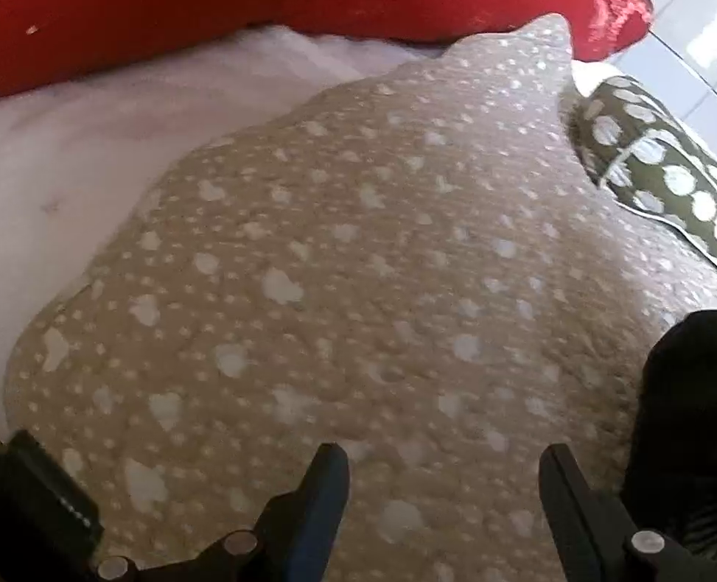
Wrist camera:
Q1. How much extra depth does the bedspread seen at [374, 283] have over pixel [175, 351]? In metres, please.
A1. 0.065 meters

Q2. How far back from the lens is the pants seen at [706, 401]? In metres, please.
A2. 0.142 meters

Q3. What's the distance from my viewpoint to pixel [536, 48]? In metres, please.
A3. 0.519 meters

Q4. i need the depth for pixel [484, 341]
In metres, please.
A4. 0.225 meters

Q5. What's the range from the camera to pixel [463, 202]? In metres, please.
A5. 0.290 meters

Q6. Is pixel [88, 383] nearer the camera than pixel [459, 374], or is it the reverse?
A6. pixel [88, 383]

Q7. Tell me the distance from the viewpoint to pixel [109, 357]. In metres, please.
A7. 0.142 meters

